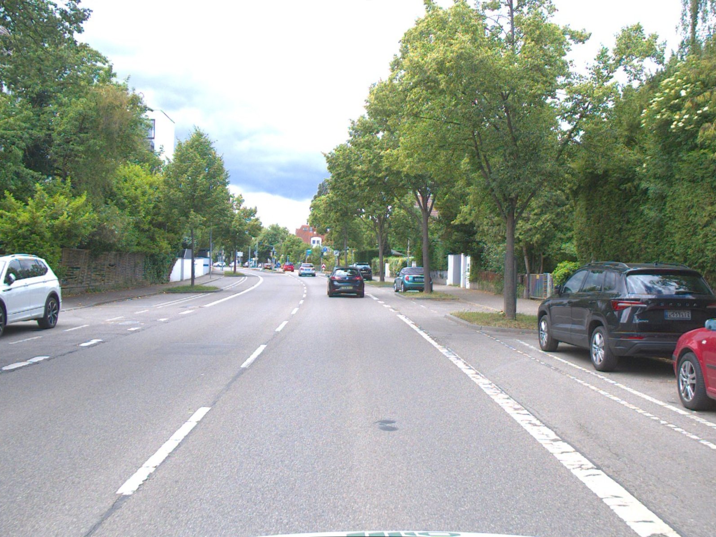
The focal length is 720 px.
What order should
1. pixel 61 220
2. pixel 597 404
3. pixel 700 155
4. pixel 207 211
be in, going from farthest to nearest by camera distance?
1. pixel 207 211
2. pixel 61 220
3. pixel 700 155
4. pixel 597 404

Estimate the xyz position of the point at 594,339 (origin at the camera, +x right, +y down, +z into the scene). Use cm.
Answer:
(377, 107, 1146)

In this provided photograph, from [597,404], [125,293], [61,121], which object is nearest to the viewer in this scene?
[597,404]

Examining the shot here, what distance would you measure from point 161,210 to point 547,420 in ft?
119

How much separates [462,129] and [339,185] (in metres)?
18.6

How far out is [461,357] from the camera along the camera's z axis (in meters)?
12.3

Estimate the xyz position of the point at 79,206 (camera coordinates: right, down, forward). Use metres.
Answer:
(-9.94, -2.09, 25.88)

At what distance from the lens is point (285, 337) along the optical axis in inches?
599

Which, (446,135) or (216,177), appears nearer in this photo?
(446,135)

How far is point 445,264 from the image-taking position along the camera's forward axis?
5110 centimetres

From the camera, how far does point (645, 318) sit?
1035cm

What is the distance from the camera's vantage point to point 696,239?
1553cm

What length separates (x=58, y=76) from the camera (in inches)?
491

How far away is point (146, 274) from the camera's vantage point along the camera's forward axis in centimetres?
4083

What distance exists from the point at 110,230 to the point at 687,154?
71.8 feet

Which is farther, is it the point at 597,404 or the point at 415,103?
the point at 415,103

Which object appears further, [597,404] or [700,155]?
[700,155]

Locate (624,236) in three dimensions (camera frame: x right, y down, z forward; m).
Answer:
(7.44, -0.85, 20.07)

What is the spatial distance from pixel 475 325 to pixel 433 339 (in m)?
3.23

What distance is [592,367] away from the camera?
11.2 metres

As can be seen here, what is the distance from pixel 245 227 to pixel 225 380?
7091 cm

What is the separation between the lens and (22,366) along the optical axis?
10978 mm

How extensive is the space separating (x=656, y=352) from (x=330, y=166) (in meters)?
27.3
